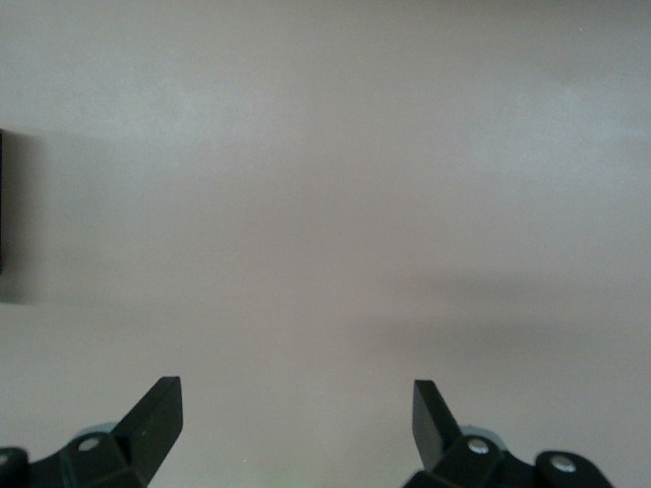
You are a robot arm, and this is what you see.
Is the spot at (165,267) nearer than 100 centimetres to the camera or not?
Yes

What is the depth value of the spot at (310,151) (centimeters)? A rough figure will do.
56

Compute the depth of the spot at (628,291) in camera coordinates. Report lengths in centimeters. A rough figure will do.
59

